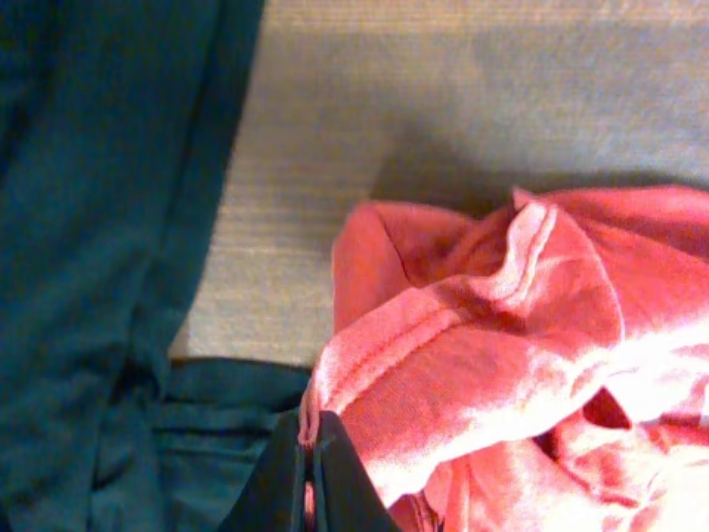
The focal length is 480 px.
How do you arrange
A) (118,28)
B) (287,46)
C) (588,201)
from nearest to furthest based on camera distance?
(118,28) → (287,46) → (588,201)

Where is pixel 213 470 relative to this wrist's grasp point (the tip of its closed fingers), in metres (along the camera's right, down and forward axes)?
(-0.066, 0.074, 0.152)

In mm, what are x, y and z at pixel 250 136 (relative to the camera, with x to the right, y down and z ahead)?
(-49, -61, 222)

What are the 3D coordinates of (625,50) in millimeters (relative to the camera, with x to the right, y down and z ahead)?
(122, -97, 226)

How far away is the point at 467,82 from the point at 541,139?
4.4 centimetres

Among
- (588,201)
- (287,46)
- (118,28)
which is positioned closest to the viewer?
(118,28)

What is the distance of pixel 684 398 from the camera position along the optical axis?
0.251 m

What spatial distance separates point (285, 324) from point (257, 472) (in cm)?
17.7

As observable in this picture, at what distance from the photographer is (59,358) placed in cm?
21.8

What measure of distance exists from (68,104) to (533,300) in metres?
0.209

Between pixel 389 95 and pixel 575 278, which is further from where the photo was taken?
pixel 389 95

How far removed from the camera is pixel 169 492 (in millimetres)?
245

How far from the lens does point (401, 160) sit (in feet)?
0.753

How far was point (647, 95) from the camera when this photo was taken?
23.1 centimetres

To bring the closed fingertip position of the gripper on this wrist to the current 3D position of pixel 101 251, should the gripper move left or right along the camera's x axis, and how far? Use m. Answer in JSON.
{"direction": "left", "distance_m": 0.108}

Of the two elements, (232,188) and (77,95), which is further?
(232,188)

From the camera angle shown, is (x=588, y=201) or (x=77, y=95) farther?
(x=588, y=201)

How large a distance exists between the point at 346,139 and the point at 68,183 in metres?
0.126

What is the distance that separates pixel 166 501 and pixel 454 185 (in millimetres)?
221

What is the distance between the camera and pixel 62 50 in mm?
186

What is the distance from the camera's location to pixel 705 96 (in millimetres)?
233

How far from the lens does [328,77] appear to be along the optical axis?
21.9cm

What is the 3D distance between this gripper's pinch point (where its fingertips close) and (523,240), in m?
0.136

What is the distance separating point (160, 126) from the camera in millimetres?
205

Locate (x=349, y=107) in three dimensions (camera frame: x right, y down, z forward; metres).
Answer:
(-0.003, -0.073, 0.222)

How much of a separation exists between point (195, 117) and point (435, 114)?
109 millimetres

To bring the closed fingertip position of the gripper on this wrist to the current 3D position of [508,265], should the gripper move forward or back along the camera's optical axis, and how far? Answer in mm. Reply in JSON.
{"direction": "forward", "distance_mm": 101}
